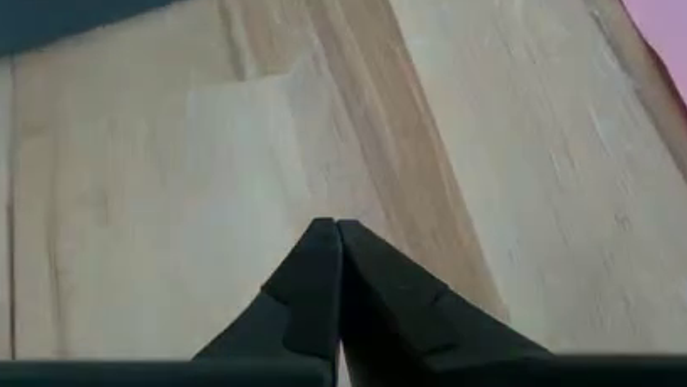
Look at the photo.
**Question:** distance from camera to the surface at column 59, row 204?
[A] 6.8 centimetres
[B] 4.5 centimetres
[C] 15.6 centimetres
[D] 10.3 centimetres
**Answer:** [C]

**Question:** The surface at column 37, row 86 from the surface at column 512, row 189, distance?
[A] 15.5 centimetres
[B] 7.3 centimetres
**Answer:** [A]

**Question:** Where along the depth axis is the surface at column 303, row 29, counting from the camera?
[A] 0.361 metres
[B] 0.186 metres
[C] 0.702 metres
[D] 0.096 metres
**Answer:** [B]

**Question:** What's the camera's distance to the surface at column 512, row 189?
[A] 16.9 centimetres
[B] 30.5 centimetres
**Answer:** [A]

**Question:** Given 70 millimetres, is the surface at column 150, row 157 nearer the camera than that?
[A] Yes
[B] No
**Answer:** [B]

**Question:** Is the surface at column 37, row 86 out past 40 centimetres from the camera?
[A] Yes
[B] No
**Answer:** [B]

